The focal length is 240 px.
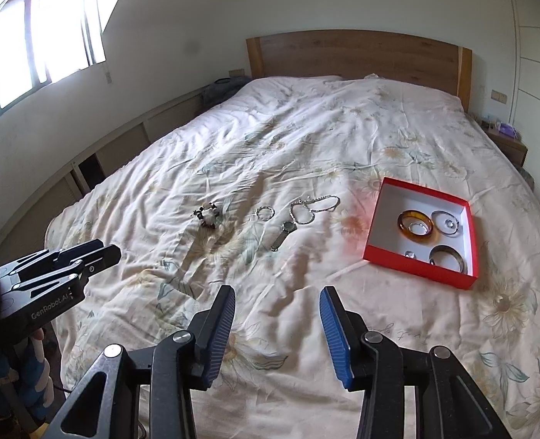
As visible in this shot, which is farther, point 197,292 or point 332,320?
point 197,292

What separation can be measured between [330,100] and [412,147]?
616 millimetres

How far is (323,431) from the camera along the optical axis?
178mm

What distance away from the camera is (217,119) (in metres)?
1.170

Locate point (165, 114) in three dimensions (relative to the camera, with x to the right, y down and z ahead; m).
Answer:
(-0.845, -0.858, 1.664)

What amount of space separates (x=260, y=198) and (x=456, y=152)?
0.702m

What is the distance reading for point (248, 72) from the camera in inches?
74.92

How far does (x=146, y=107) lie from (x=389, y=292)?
186.6 cm

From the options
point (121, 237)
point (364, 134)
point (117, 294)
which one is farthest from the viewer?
point (364, 134)

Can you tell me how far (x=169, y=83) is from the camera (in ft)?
5.201

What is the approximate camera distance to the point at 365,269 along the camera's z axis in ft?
1.174

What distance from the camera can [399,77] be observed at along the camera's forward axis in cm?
139.0

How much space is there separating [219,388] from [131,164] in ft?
3.141

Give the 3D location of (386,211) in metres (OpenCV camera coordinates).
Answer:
(0.232, -0.018, 0.436)

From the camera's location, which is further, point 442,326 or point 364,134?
point 364,134

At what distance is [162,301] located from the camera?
1.058ft

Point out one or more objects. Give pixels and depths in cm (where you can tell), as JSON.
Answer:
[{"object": "box", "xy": [418, 263], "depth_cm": 30.8}, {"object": "headboard", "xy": [356, 55], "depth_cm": 142.8}, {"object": "amber bangle", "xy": [416, 227]}]

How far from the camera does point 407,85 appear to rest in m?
1.160
